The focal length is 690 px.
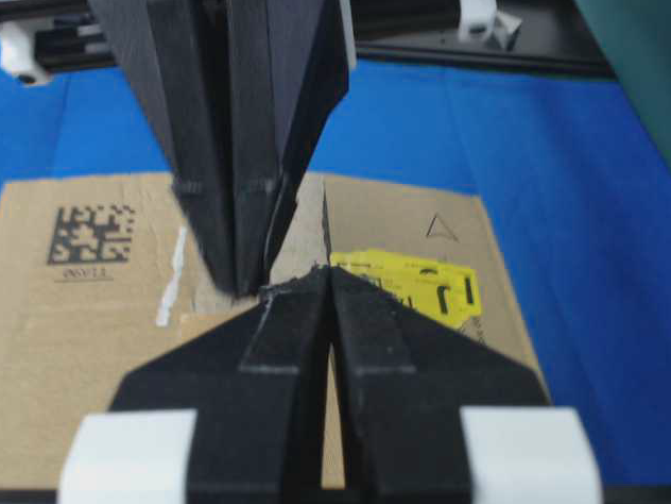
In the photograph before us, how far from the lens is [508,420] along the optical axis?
8.3cm

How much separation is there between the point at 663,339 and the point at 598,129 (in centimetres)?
21.5

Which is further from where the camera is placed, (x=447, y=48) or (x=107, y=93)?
(x=447, y=48)

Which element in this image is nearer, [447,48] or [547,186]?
[547,186]

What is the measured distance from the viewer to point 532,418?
3.26 inches

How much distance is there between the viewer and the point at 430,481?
2.94 inches

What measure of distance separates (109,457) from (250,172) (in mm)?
91

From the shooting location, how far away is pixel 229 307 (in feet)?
0.80

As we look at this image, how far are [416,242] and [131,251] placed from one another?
0.11 metres

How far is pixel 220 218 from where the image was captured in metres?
0.16

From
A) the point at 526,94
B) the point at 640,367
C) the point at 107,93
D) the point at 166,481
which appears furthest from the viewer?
the point at 526,94

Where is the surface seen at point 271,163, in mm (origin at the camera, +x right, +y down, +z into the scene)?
(-15, -20, 158)

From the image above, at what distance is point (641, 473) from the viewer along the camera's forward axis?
359 millimetres

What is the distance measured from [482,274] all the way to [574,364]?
0.15 m

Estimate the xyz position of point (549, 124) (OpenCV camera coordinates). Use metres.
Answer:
(0.175, -0.104, 0.565)

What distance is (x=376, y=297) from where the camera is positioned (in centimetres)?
13.0

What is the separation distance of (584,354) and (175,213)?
0.26 metres

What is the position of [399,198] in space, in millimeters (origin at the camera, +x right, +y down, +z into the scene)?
(28, -24, 304)

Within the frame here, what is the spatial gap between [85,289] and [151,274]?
2.3 centimetres

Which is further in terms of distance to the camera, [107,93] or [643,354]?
[107,93]

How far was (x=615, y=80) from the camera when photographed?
630 mm

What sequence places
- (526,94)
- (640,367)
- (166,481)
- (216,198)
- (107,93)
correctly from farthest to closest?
(526,94) > (107,93) > (640,367) > (216,198) > (166,481)

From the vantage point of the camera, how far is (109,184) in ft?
0.93
